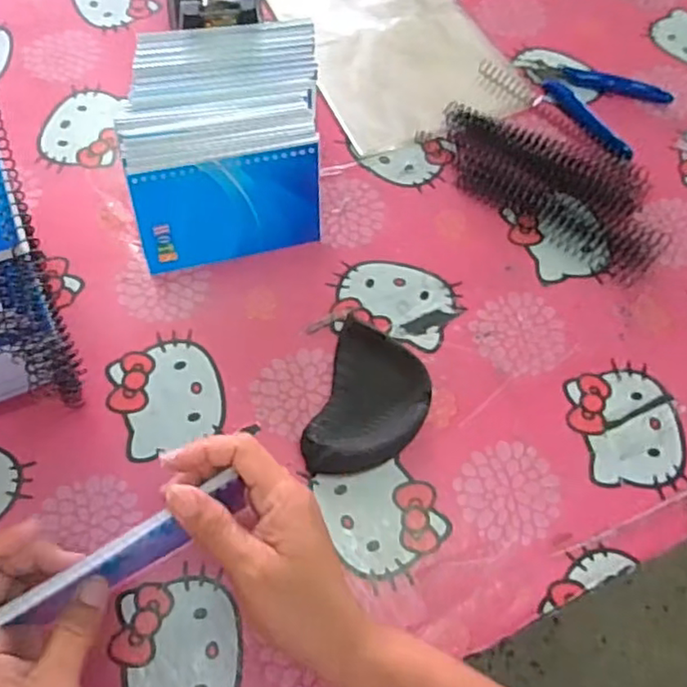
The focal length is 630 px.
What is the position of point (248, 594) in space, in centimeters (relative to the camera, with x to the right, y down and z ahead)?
(-4.6, 11.5, 29.2)

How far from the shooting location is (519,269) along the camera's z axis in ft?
1.613

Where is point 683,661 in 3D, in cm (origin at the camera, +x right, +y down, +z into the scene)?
(55.4, 52.9, 115.5)

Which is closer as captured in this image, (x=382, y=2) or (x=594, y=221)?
(x=594, y=221)

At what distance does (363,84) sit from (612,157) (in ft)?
0.698

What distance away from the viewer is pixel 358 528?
400 millimetres

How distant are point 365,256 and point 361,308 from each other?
0.147ft

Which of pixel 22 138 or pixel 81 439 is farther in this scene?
pixel 22 138

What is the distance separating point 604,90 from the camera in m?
0.575

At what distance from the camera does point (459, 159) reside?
518 millimetres

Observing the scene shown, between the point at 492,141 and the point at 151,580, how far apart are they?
0.420 meters

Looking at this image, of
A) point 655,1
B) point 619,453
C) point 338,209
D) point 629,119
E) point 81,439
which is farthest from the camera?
point 655,1

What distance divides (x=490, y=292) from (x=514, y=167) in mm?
115

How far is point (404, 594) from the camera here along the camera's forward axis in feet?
1.273

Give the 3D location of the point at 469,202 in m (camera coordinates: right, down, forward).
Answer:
(0.095, -0.112, 0.511)

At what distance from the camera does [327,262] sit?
47.4 centimetres

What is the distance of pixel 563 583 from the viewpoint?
0.405m

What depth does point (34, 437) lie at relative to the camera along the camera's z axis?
0.395 metres

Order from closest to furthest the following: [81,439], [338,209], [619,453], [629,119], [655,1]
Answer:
[81,439] < [619,453] < [338,209] < [629,119] < [655,1]

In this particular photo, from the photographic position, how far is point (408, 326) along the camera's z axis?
462mm

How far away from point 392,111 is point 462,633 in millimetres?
397

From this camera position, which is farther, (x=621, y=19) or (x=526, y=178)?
(x=621, y=19)

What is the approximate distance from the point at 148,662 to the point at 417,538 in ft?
0.568
